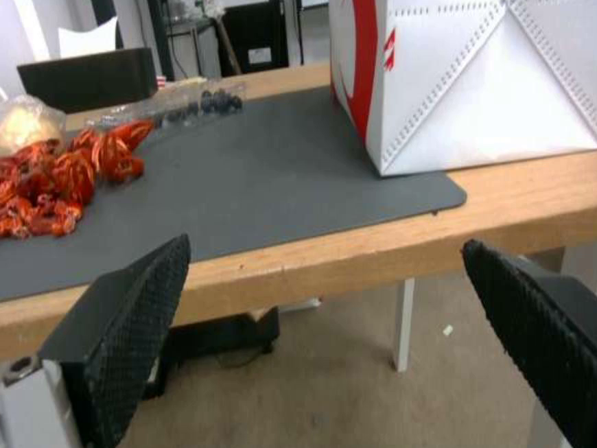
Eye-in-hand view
(1) Depth of the surface at (410, 431) from the viewer? I need it in cm. Leave out the unit.
Solution: 98.0
(2) Give the 3D distance separating the surface at (1, 236) and the surface at (186, 301). I need it in cm. Leave out the unit.
Solution: 20.0
(3) Which is farther from the spot the photo was taken from, the surface at (1, 236) or the surface at (458, 431)?
Solution: surface at (458, 431)
(4) Which sits in front relative to the camera, the surface at (171, 224) or the surface at (186, 301)?
Solution: surface at (186, 301)
(5) What's the depth of the surface at (521, 121) in this frame? I need it in cm. Leave out the unit.
Solution: 25.4
(6) How far is the surface at (458, 431) located from the surface at (171, 224)? I need it in cm. Leave out the unit.
Solution: 102.6
(7) If you measured straight from the surface at (410, 431) to the surface at (274, 269) with a ruler, what would you get? I need it in cm. Leave out the unit.
Solution: 97.6
(8) Is the surface at (274, 269) nearer than 8.9cm to the camera or not?
Solution: no
